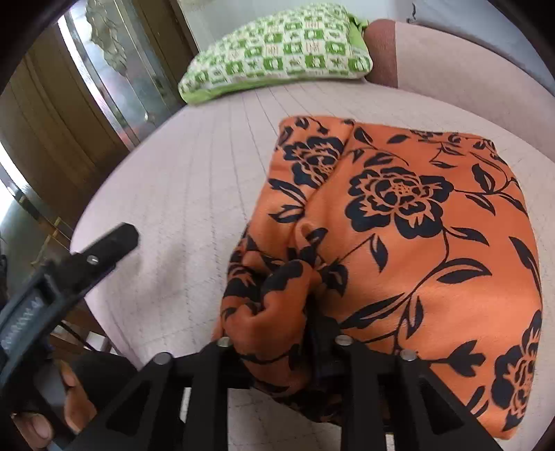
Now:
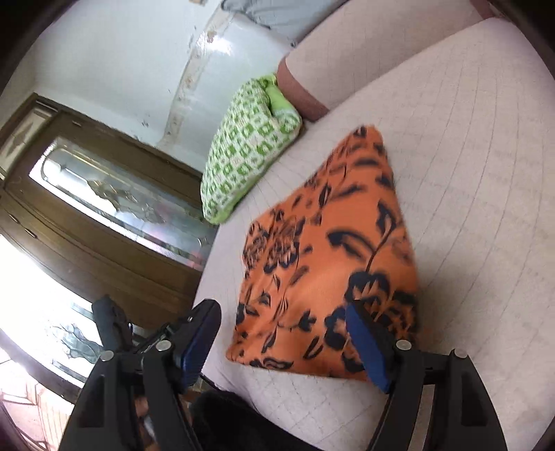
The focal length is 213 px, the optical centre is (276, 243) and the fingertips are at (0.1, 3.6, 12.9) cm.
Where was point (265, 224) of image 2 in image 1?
[334, 131]
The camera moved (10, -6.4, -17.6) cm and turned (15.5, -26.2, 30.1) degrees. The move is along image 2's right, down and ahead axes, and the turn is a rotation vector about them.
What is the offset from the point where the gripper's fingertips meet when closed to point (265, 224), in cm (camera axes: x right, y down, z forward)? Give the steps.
In image 1: (334, 131)
Lens distortion: significant, but it mostly cancels in the depth
With the camera's turn undone = (334, 131) rotated by (-15.5, 26.2, -30.1) degrees = (381, 143)
Disparity in x = 381 − 265 = 116 px
Pixels from centre = 381 − 276 = 105 px
Depth = (focal length × move right − pixels from centre × move ahead) / disparity = (213 × 10 − 105 × (-17.6)) / 116 = (2130 − (-1848)) / 116 = 3978 / 116 = 34.3 cm
Right of the camera = (x − centre x) × depth / focal length = (265 − 276) × 34.3 / 213 = -1.8 cm
Down from the camera = (y − centre y) × depth / focal length = (224 − 243) × 34.3 / 213 = -3.1 cm
From the fingertips = (right, down, depth) − fingertips = (-1.8, -3.1, 34.3) − (0.1, 3.6, 12.9) = (-1.9, -6.7, 21.4) cm
Is that point where the fingertips would close? no
